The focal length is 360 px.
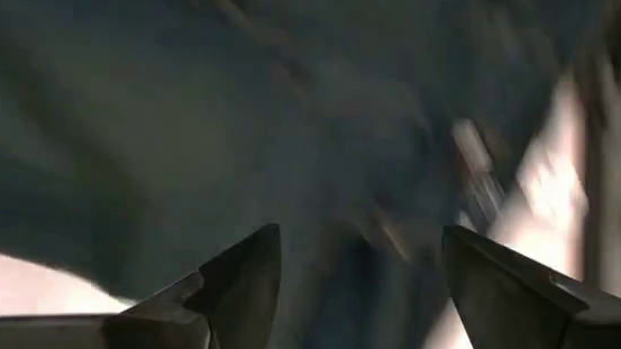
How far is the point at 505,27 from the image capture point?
28.5cm

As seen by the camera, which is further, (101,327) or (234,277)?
(234,277)

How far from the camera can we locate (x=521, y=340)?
0.065 meters

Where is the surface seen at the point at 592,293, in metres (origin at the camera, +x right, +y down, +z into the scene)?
(0.051, 0.021, 0.062)

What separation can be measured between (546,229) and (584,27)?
167 mm

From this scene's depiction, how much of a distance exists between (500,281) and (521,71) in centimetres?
27.1

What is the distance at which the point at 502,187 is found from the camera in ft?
0.905

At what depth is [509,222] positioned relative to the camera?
0.275 meters

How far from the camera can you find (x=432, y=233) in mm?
266

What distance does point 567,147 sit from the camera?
278mm

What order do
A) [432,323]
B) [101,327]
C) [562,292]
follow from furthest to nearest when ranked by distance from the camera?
[432,323] → [562,292] → [101,327]

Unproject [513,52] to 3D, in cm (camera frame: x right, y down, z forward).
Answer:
(16.4, -9.9, 28.5)

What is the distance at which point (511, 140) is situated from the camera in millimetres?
279

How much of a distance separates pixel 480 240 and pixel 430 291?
0.622 ft

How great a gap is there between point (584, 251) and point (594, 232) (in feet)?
0.055

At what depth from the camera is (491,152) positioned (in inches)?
10.88

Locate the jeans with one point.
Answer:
(190, 120)

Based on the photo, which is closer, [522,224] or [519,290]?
[519,290]
